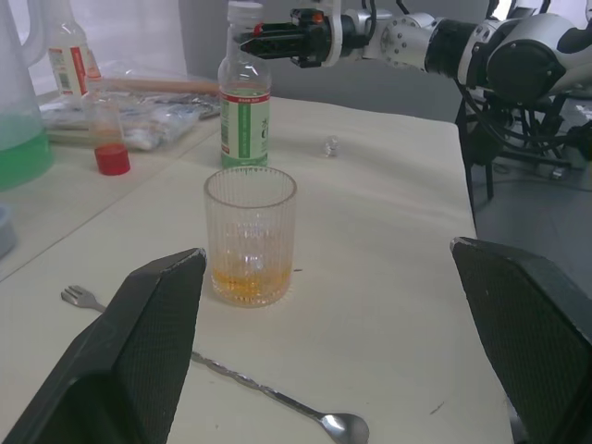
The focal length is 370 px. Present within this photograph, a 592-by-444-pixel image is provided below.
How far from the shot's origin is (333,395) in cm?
23.0

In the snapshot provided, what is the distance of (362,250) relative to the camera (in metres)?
0.36

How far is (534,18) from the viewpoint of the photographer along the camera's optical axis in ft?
1.14

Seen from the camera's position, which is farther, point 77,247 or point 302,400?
point 77,247

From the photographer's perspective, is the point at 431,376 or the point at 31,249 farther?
the point at 31,249

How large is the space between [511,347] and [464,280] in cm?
2.2

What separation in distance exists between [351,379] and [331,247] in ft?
0.47

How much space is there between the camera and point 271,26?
0.41 m

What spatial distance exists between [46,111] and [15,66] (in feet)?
0.45

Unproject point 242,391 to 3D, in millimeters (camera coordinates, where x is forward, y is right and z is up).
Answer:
(229, -33, -107)

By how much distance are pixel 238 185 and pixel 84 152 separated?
326 mm

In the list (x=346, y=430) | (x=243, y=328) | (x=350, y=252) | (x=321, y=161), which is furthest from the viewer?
(x=321, y=161)

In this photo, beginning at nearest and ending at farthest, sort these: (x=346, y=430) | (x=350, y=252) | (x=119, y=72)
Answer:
(x=346, y=430)
(x=350, y=252)
(x=119, y=72)

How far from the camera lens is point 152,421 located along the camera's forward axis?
0.214ft

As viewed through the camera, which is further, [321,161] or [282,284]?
[321,161]

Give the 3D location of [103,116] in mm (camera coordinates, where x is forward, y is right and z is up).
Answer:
(421, -224, 123)

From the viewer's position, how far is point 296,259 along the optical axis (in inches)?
13.51

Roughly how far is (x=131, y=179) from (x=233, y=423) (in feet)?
1.10

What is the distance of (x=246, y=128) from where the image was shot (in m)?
0.44

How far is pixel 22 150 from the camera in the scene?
0.41 metres

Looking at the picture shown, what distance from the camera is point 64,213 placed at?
15.17 inches

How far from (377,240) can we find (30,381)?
11.83 inches

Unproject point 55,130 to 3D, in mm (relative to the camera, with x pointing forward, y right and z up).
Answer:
(505, -337, 127)
